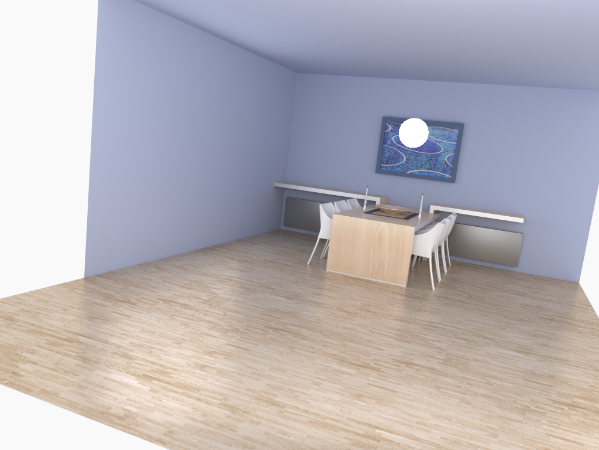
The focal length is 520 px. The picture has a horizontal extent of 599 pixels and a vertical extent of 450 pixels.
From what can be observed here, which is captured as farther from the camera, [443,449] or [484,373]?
[484,373]

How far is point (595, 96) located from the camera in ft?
23.6

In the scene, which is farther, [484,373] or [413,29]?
[413,29]

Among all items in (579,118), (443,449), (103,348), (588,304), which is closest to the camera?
(443,449)

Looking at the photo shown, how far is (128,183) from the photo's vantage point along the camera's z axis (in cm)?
540

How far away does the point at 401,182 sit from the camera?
8.33m

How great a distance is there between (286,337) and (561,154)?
214 inches

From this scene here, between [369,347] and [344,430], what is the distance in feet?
4.28

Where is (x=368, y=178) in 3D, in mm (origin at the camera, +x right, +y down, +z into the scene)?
(1131, -765, 8533)

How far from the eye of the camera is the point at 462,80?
763 centimetres

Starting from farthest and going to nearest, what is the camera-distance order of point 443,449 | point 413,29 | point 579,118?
point 579,118, point 413,29, point 443,449

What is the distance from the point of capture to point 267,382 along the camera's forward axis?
10.8ft

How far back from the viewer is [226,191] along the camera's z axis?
23.9 feet

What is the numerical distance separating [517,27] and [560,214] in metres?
3.89

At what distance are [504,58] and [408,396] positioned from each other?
4.14m

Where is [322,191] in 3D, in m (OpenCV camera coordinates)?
(0.37, -0.53, 8.37)

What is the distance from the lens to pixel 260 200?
829cm

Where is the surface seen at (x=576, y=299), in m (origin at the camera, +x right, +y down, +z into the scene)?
(3.45, 0.92, 6.47)

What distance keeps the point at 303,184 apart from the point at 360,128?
1.34 meters

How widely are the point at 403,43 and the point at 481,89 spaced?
269 centimetres

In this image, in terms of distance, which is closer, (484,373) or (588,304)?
(484,373)

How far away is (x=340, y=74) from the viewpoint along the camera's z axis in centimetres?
838

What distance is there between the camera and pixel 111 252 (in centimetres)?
533
